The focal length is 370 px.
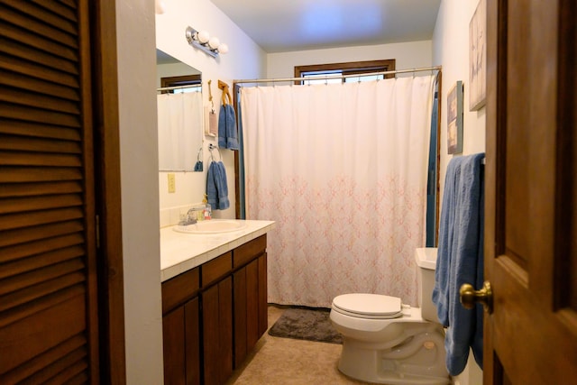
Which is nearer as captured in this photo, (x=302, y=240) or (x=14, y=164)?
(x=14, y=164)

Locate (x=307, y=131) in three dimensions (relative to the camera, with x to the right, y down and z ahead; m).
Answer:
(0.16, -0.52, 3.13)

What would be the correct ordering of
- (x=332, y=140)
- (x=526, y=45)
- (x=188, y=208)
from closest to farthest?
1. (x=526, y=45)
2. (x=188, y=208)
3. (x=332, y=140)

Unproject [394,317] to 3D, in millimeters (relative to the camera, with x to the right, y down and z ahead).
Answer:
(598, 707, 2080)

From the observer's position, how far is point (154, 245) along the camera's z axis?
1.04 metres

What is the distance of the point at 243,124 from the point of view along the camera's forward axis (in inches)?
128

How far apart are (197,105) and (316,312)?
1.92 meters

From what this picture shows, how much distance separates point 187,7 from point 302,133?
1.27 m

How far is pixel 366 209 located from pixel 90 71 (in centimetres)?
250

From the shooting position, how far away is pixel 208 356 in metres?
1.71

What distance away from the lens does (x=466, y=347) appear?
1.10m

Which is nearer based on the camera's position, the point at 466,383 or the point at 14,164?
the point at 14,164

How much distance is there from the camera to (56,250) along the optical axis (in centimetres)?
71

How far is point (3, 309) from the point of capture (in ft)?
2.02

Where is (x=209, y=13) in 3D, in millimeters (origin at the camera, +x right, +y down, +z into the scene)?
(-589, -1340, 2754)

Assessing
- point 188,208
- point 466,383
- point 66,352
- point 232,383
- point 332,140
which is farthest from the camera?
point 332,140

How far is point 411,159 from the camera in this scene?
9.46 ft

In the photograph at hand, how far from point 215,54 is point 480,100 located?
208 cm

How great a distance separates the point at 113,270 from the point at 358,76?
2.64 metres

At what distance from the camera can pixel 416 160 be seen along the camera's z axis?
113 inches

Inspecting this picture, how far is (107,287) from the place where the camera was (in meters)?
0.82

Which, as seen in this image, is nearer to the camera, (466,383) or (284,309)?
(466,383)

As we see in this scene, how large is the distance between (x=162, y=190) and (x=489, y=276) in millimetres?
1917
